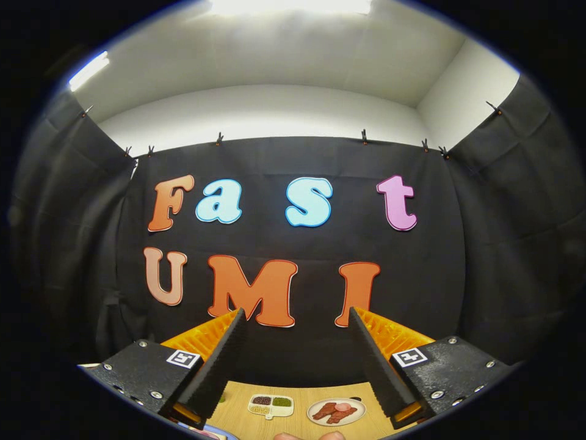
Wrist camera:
Estimate the distance from the camera to pixel [405, 188].
76.4 cm.
camera distance: pixel [415, 220] less than pixel [408, 111]? (yes/no)
Yes.
Looking at this photo, what's the depth of pixel [210, 253]?
76.2 cm.
Tell me how far into the scene pixel [438, 166] sits, measured from the camera.
80.6 cm.
If I'm looking through this camera, how far away is pixel [359, 138]?
96.5 cm.
Are the camera and pixel [177, 230] more than 40 cm apart? (yes/no)
Yes.
